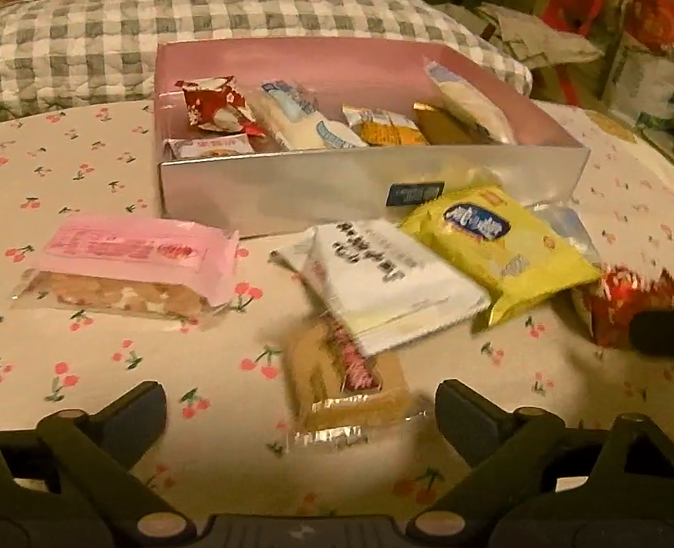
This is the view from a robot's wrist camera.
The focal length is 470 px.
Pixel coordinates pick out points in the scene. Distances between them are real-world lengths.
<question>What distance is there between pixel <333, 396> and pixel <115, 77>?</question>
<answer>About 31.8 centimeters</answer>
<question>Locate a red packet and estimate the distance from the camera (centimeters).</question>
<answer><621, 302>, 19.3 centimeters</answer>
<question>Point to a yellow packet.</question>
<answer><494, 252></answer>
<question>Locate a checked cushion with one point.</question>
<answer><209, 23></answer>
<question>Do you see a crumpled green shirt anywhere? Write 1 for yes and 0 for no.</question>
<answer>0</answer>
<question>Pick the farther one: pixel <21, 226> or pixel <509, 507>.</question>
<answer>Pixel <21, 226></answer>
